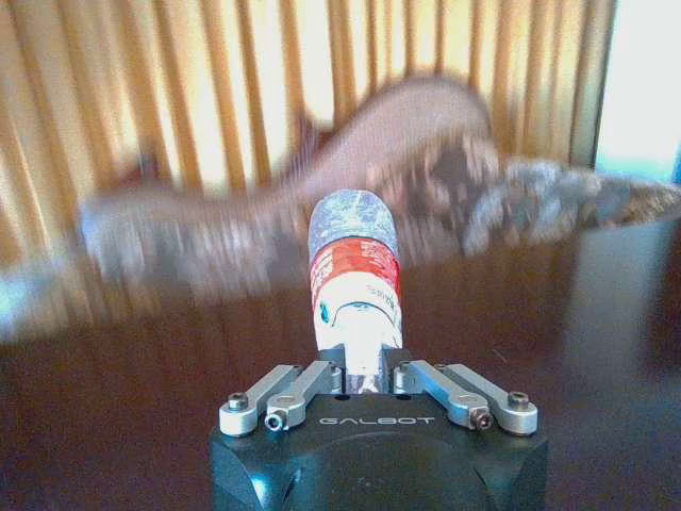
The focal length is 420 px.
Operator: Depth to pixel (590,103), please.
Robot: 2474 millimeters
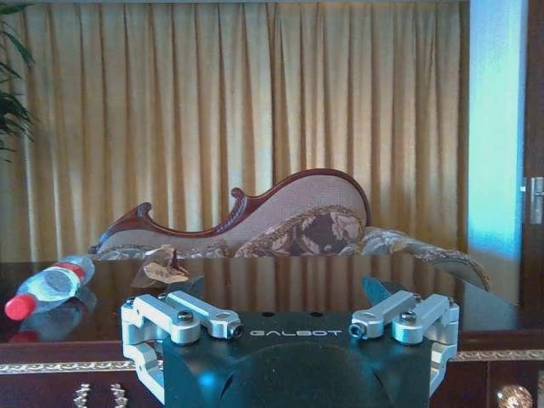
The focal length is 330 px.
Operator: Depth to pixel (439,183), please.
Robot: 2650 millimeters
